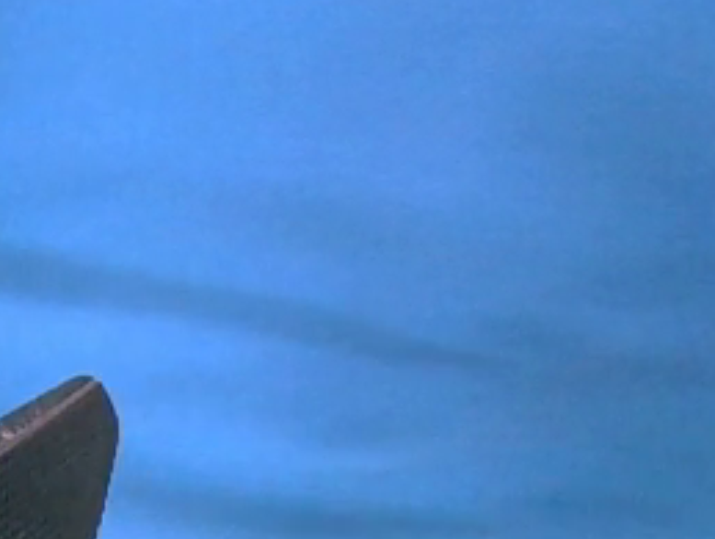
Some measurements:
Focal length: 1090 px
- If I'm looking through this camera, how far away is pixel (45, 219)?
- 28.3 centimeters
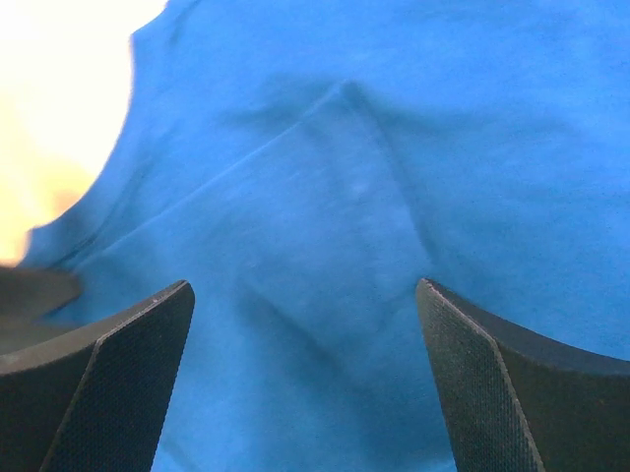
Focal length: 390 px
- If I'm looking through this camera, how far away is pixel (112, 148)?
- 22.0 centimeters
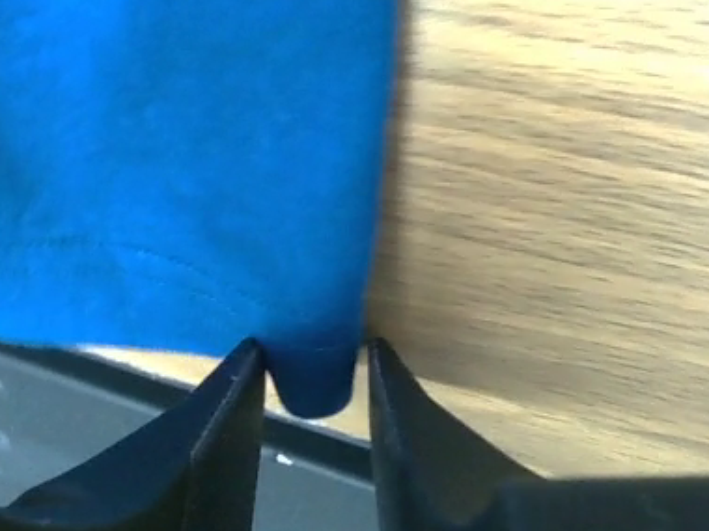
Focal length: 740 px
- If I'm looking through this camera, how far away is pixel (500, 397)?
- 14.6 centimeters
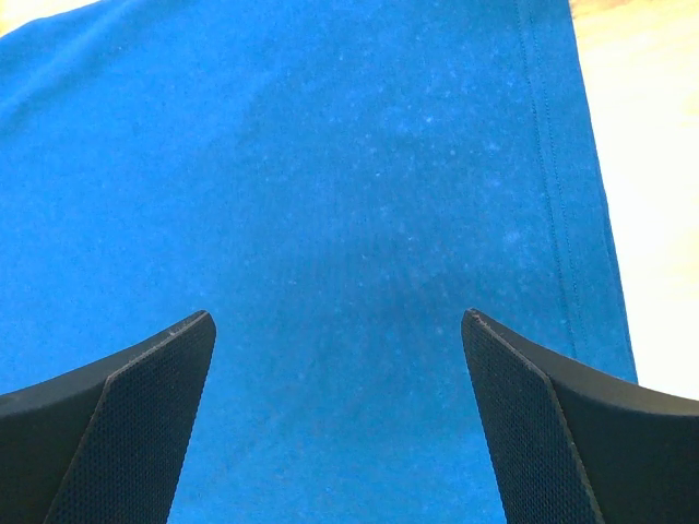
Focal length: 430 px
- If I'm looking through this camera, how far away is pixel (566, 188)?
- 22.2 centimeters
